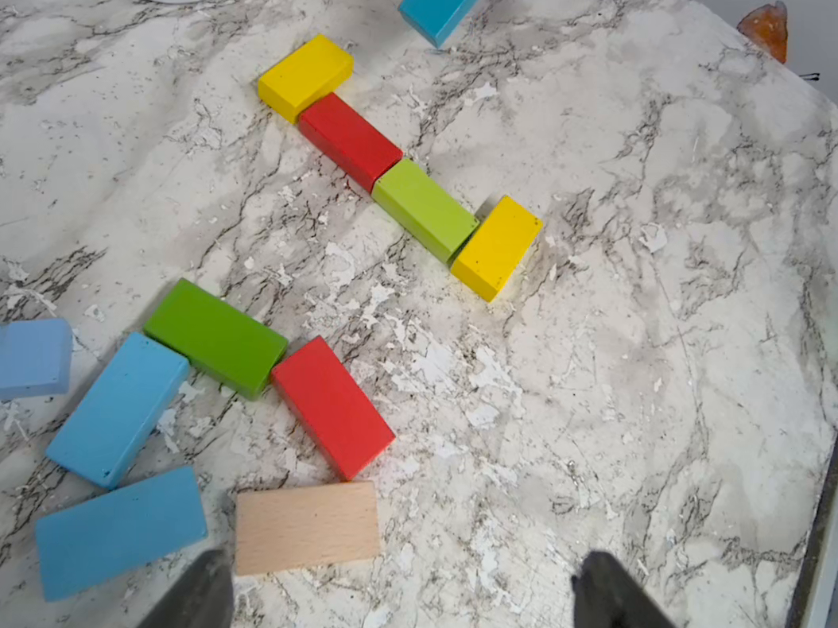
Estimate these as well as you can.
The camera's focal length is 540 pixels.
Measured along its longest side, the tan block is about 6 centimeters.
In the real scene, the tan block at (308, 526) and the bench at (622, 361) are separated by 20 centimeters, point to point.
